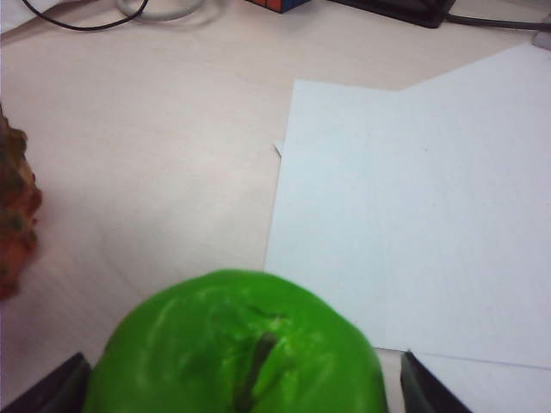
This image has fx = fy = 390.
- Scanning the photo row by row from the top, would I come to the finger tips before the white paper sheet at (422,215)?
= no
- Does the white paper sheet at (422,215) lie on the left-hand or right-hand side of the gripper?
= right
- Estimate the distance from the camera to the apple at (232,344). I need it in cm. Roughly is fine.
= 9
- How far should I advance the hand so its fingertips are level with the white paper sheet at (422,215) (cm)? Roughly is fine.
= 12
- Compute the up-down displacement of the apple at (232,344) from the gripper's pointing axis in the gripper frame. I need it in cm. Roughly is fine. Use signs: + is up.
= 1
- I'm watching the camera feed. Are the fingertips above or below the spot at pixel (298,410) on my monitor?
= above
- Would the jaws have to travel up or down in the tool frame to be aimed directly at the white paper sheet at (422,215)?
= down
